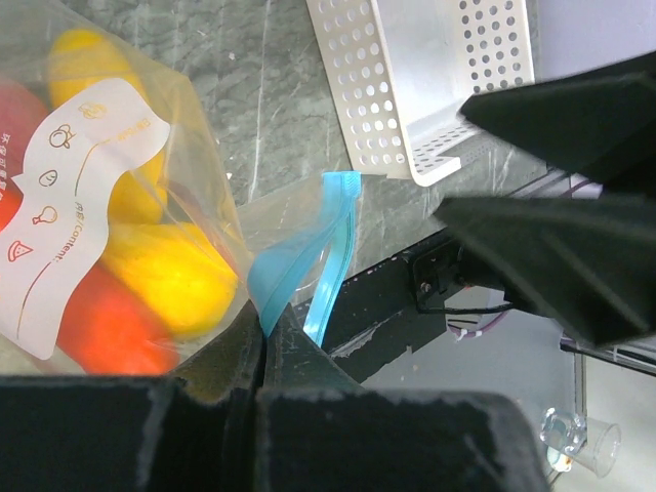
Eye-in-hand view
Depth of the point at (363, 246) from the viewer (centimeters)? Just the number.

46.3

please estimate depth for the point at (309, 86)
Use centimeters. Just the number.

39.7

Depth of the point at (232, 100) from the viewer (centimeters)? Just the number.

35.1

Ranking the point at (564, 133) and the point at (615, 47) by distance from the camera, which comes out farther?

point at (615, 47)

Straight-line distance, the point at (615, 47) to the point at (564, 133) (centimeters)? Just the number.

55.2

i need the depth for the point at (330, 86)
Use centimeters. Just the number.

40.8

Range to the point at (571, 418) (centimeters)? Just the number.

77.8

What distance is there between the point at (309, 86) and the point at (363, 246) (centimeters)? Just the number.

16.6

